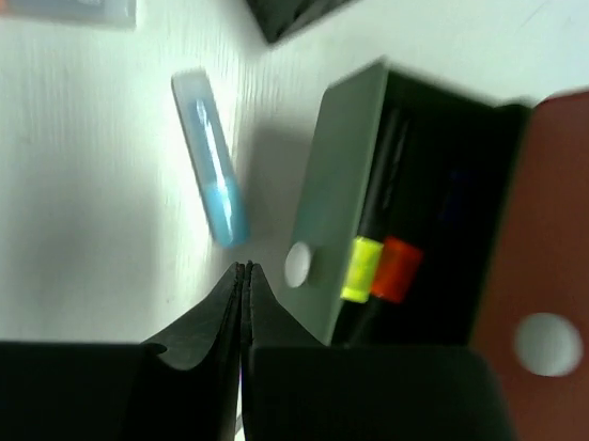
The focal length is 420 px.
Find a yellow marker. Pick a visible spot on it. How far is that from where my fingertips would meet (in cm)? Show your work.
Where the fingertips would meet: pixel (245, 273), depth: about 14.9 cm
Yellow marker: pixel (366, 252), depth: about 21.4 cm
Ahead = object depth - fingertip depth = 21.4 - 14.9 = 6.5 cm
Right of the fingertips: about 5.9 cm
Down from the fingertips: about -0.4 cm
Distance = sqrt(ahead^2 + right^2 + down^2) = sqrt(6.5^2 + 5.9^2 + (-0.4)^2) = 8.8 cm
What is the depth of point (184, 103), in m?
0.27
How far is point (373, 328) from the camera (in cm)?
23.5
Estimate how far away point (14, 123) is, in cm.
25.8
